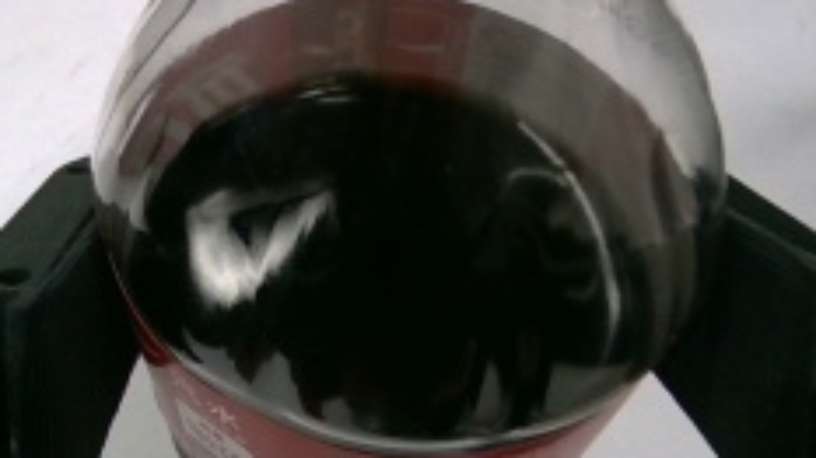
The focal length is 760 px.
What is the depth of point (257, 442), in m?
0.078
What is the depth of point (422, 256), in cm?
6.8
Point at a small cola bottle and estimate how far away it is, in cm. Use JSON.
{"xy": [408, 155], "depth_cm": 6.7}
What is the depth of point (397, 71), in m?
0.066
